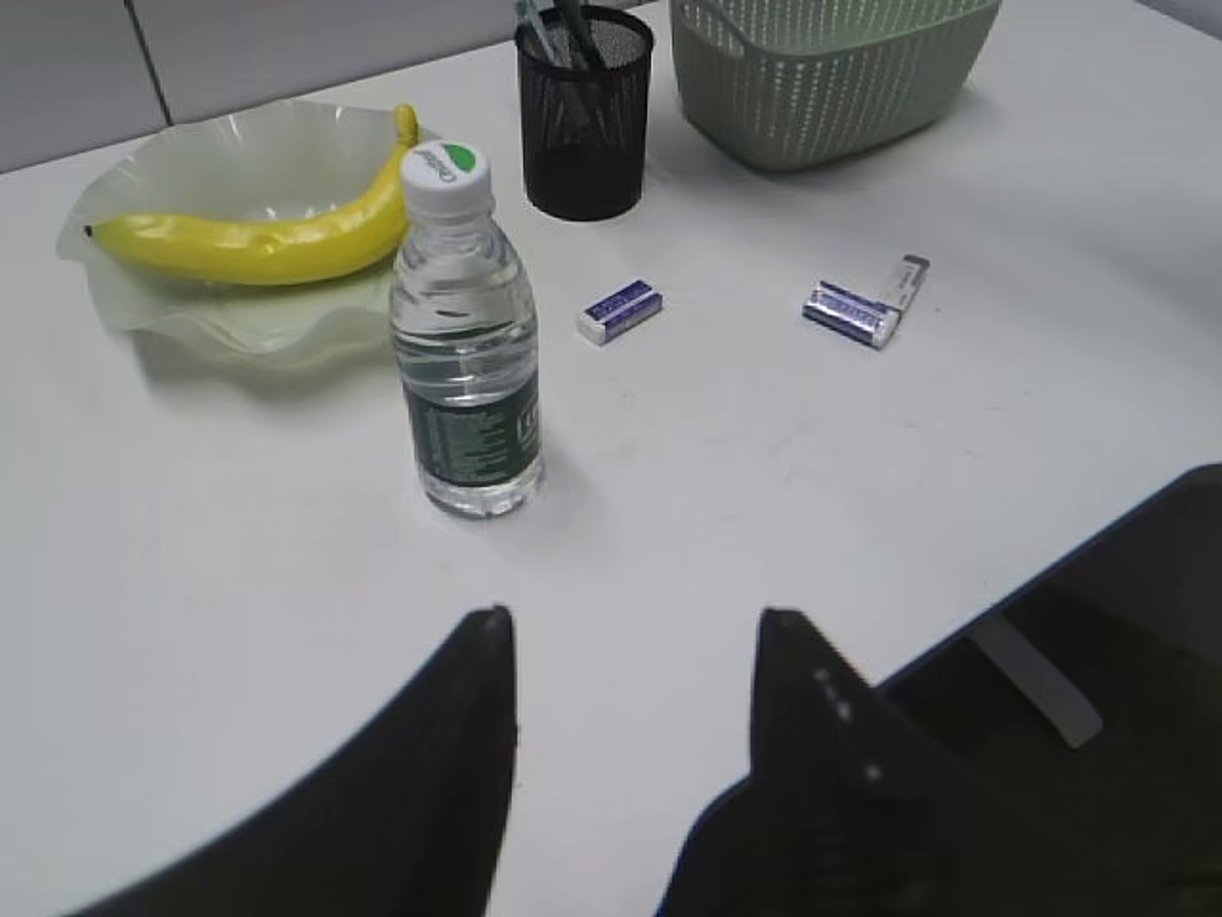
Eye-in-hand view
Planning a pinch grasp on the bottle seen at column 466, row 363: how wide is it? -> 0.057 metres
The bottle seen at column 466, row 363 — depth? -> 0.366 metres
